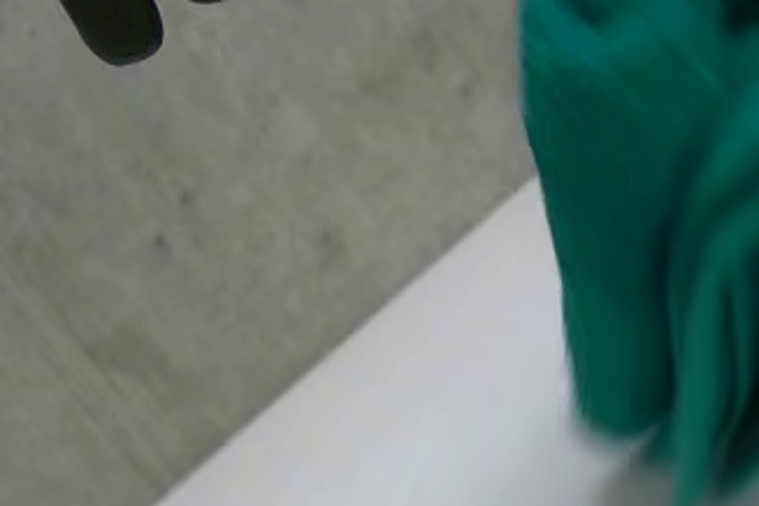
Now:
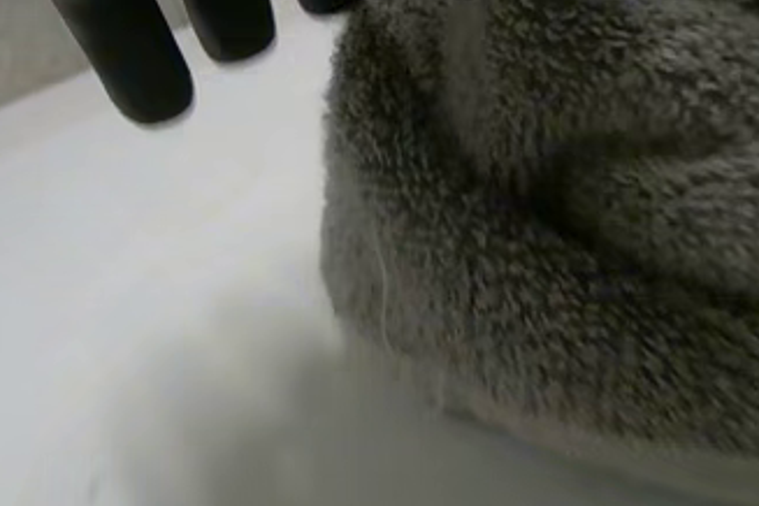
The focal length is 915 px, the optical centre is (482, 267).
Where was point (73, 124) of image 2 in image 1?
out of view
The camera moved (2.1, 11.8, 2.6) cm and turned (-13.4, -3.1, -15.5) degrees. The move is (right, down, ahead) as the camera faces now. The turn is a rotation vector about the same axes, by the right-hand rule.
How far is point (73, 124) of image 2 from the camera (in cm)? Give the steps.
Match in image 1: out of view, so can't triangulate
Depth: about 49.1 cm
